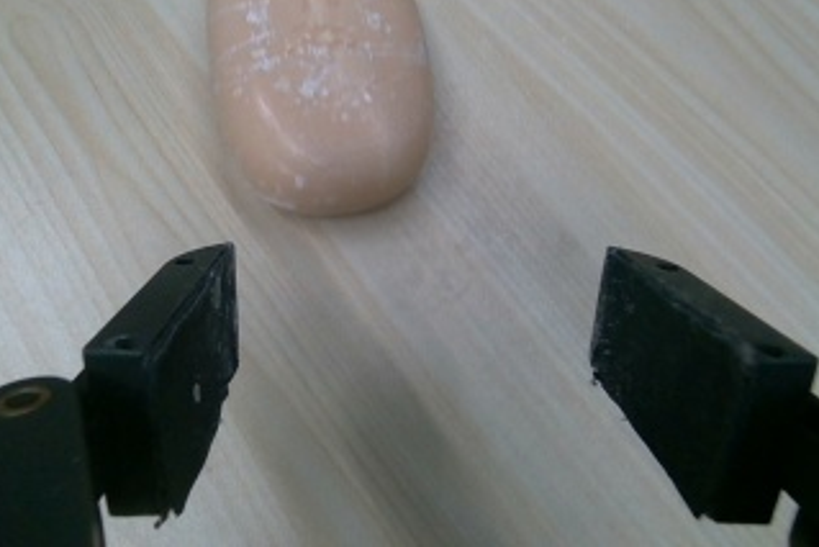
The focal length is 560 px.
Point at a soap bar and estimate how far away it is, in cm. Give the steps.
Location: (322, 78)
Endpoints: (214, 73), (430, 73)
Size in pixels = 430 - 214 = 216 px
Physical size ~ 5.5 cm
Distance = focal length * physical size / size in pixels = 560 * 5.5 / 216 = 14.3 cm
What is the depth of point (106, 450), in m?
0.07
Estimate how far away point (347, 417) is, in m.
0.14
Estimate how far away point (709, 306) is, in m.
0.07
